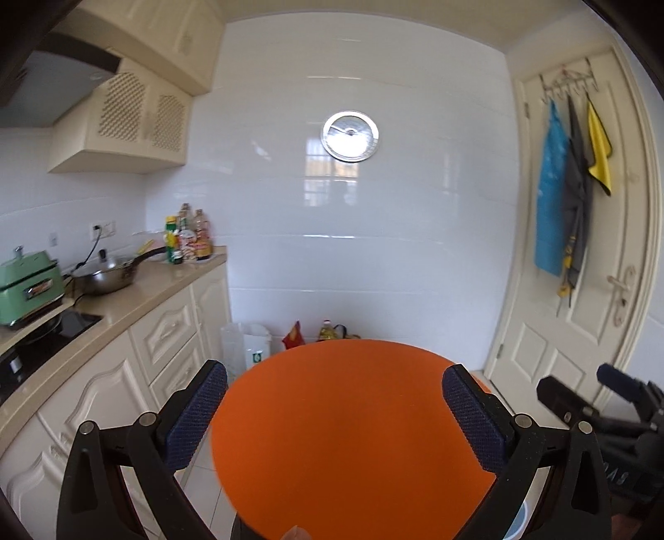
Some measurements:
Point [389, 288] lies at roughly 1.404 metres from the camera.
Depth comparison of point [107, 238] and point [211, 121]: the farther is point [211, 121].
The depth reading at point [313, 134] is 1.157 metres.
